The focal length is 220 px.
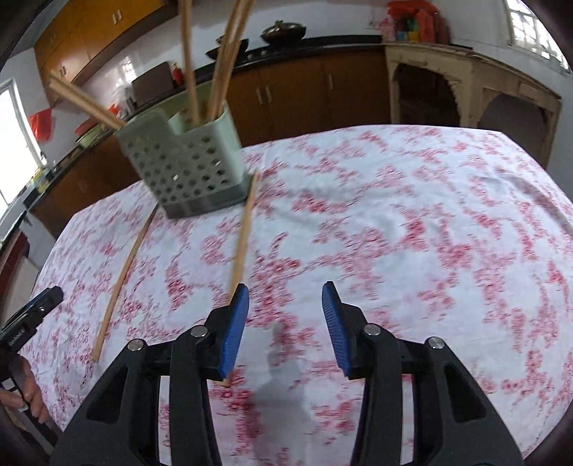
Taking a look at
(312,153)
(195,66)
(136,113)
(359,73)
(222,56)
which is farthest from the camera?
(195,66)

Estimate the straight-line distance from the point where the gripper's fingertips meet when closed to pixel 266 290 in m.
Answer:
0.05

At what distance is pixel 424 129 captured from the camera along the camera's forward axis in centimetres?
31.5

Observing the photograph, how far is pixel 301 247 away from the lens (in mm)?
197

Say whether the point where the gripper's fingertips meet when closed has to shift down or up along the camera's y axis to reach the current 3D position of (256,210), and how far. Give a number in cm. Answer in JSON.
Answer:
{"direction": "up", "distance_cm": 6.2}

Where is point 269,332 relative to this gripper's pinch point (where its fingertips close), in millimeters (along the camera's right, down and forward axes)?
(-13, 36, 20)

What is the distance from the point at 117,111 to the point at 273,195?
2.30m

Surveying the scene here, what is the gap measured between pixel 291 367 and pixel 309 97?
139.2 centimetres

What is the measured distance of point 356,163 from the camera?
0.28 m

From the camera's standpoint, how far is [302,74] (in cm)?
105.5

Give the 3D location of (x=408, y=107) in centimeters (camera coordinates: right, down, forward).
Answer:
(64.4, -66.2, 89.4)

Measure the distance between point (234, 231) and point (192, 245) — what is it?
5.1 cm

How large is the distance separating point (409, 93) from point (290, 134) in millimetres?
856

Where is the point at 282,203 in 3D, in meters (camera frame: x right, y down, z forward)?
(-0.004, -0.033, 0.246)

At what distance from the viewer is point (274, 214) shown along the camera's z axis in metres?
0.24

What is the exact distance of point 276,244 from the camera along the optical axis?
206mm

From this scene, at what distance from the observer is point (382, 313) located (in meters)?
0.14

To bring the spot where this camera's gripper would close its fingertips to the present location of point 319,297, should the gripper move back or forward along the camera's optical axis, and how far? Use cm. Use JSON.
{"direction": "forward", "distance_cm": 3.1}

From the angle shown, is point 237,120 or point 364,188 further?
point 237,120

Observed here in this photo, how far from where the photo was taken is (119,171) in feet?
4.67

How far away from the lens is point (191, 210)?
264 millimetres

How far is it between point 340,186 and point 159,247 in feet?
0.76

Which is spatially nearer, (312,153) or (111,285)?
(111,285)

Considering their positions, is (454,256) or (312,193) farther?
(312,193)

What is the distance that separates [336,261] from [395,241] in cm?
5.7

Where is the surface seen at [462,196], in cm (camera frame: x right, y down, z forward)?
(20.6, -4.2, 19.5)

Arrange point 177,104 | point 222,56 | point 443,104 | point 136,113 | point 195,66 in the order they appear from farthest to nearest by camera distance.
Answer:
point 195,66, point 136,113, point 443,104, point 177,104, point 222,56
